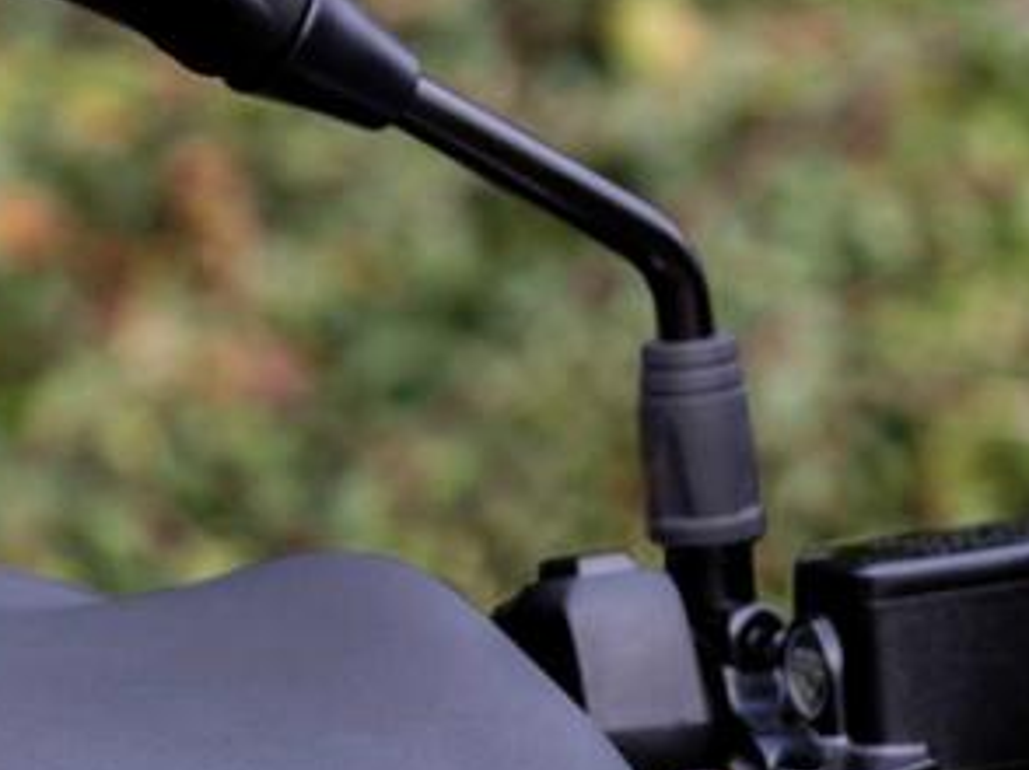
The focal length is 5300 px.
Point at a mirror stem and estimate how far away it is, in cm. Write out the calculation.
Position in the image: (673, 365)
Edge pixels: (428, 78), (750, 596)
Size in the image = sqrt((750 - 428)^2 + (596 - 78)^2) = 610 px
Real size ≈ 14.5 cm
Distance = focal length * real size / size in the image = 5300 * 14.5 / 610 = 126.0 cm
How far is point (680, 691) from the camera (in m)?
1.254
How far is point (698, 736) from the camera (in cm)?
125.4
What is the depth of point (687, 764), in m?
1.257
